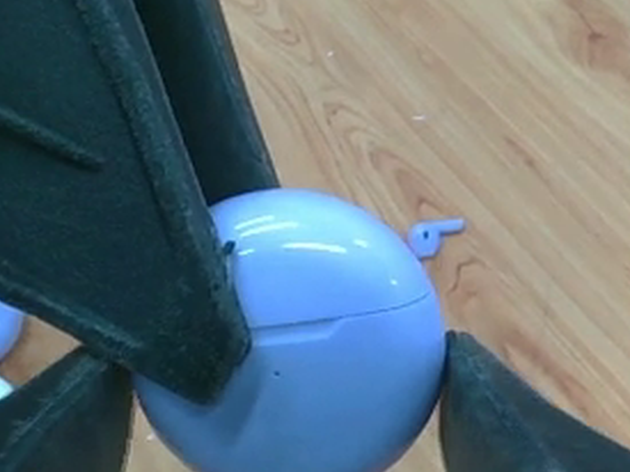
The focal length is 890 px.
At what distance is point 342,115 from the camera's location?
0.472m

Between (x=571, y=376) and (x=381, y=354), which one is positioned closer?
(x=381, y=354)

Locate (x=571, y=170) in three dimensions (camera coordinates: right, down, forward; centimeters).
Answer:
(13.5, -3.4, 46.8)

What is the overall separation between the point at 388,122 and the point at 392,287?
0.350 metres

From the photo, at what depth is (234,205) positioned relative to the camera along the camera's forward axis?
0.438 feet

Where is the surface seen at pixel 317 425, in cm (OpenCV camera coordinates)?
(0.0, 2.8, 13.1)

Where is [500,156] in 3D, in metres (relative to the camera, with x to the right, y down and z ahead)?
(0.098, -0.041, 0.467)

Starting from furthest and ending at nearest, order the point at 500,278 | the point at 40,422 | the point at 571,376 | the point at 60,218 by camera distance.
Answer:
the point at 500,278
the point at 571,376
the point at 60,218
the point at 40,422

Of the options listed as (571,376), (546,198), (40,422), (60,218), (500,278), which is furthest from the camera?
(546,198)

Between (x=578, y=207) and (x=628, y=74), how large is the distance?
11.6cm

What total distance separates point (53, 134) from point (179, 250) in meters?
0.023

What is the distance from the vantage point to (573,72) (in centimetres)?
51.5

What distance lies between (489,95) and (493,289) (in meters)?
0.131

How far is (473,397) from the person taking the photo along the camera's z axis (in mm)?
117

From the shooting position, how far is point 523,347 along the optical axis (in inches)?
15.72

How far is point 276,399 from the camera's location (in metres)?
0.130

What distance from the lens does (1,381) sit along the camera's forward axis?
0.343 meters

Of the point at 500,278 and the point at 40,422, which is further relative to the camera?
the point at 500,278

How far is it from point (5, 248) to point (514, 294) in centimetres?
32.2

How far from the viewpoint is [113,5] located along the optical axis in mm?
117

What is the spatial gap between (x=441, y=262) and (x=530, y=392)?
0.309 meters

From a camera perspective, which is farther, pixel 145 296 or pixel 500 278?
pixel 500 278

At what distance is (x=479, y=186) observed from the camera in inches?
17.84
